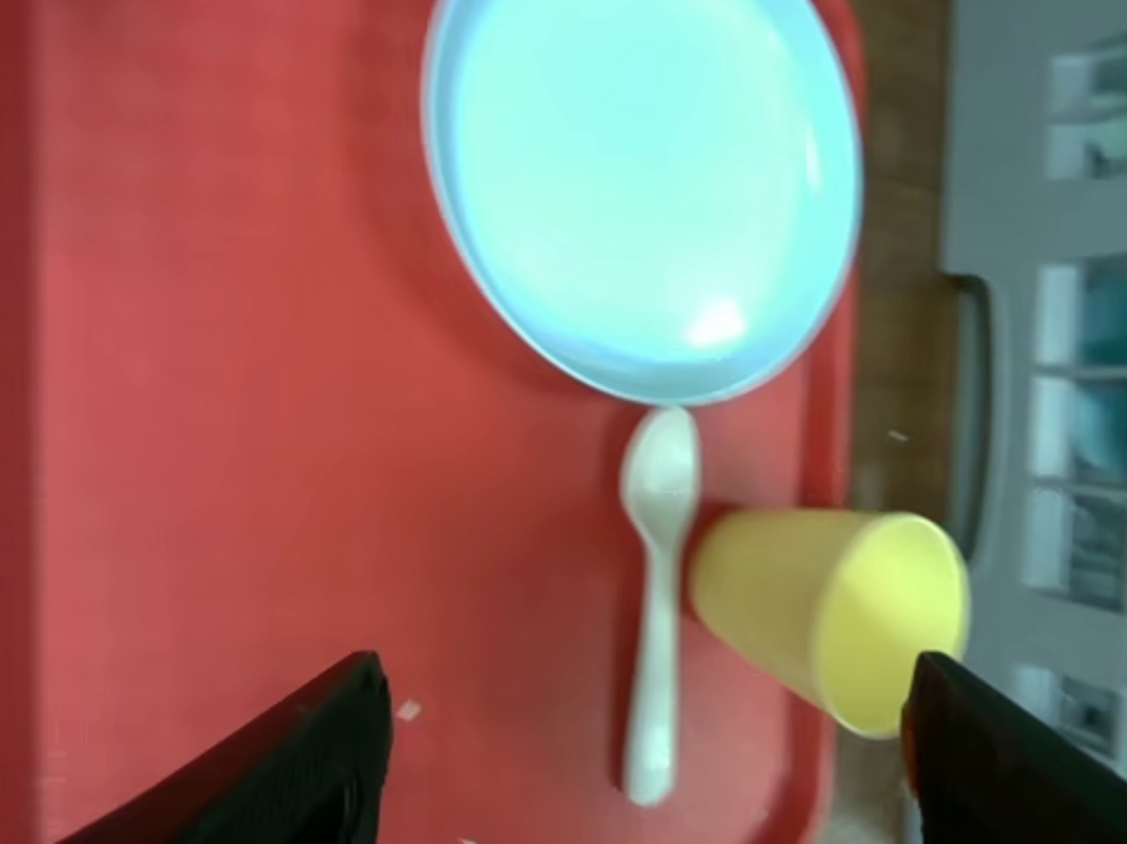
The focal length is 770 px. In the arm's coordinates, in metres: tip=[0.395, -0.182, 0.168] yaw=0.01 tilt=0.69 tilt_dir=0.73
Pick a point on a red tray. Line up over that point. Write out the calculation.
Red tray: at (288, 472)
Where the gripper would land: (361, 509)
Offset right in the picture ≈ -0.021 m
Offset up in the picture ≈ 0.013 m
Picture right, in the arm's axes = (cos(yaw), sin(yaw)) = (cos(0.01), sin(0.01)) = (1.000, 0.010)
Picture up, in the arm's axes = (-sin(yaw), cos(yaw)) = (-0.010, 1.000)
Move = offset right * picture right + offset up * picture up = -0.021 * (1.000, 0.010) + 0.013 * (-0.010, 1.000) = (-0.021, 0.013) m
New position = tip + move = (0.395, -0.182) + (-0.021, 0.013) = (0.374, -0.169) m
Length of the move = sqrt((-0.021)^2 + 0.013^2) = 0.025 m
Lined up before the move (within 0.02 m)? 0.025 >= 0.02, so no
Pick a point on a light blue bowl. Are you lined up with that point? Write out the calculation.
Light blue bowl: at (641, 136)
Where the gripper would land: (361, 509)
Offset right in the picture ≈ 0.099 m
Offset up in the picture ≈ 0.136 m
Picture right, in the arm's axes = (cos(yaw), sin(yaw)) = (cos(0.01), sin(0.01)) = (1.000, 0.010)
Picture up, in the arm's axes = (-sin(yaw), cos(yaw)) = (-0.010, 1.000)
Move = offset right * picture right + offset up * picture up = 0.099 * (1.000, 0.010) + 0.136 * (-0.010, 1.000) = (0.098, 0.137) m
New position = tip + move = (0.395, -0.182) + (0.098, 0.137) = (0.493, -0.045) m
Length of the move = sqrt(0.098^2 + 0.137^2) = 0.168 m
Lined up (within 0.02 m)? 0.168 >= 0.02, so no
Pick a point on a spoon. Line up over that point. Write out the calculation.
Spoon: at (663, 468)
Where the gripper would land: (361, 509)
Offset right in the picture ≈ 0.108 m
Offset up in the picture ≈ 0.011 m
Picture right, in the arm's axes = (cos(yaw), sin(yaw)) = (cos(0.01), sin(0.01)) = (1.000, 0.010)
Picture up, in the arm's axes = (-sin(yaw), cos(yaw)) = (-0.010, 1.000)
Move = offset right * picture right + offset up * picture up = 0.108 * (1.000, 0.010) + 0.011 * (-0.010, 1.000) = (0.108, 0.012) m
New position = tip + move = (0.395, -0.182) + (0.108, 0.012) = (0.503, -0.170) m
Length of the move = sqrt(0.108^2 + 0.012^2) = 0.109 m
Lined up before the move (within 0.02 m)? 0.109 >= 0.02, so no
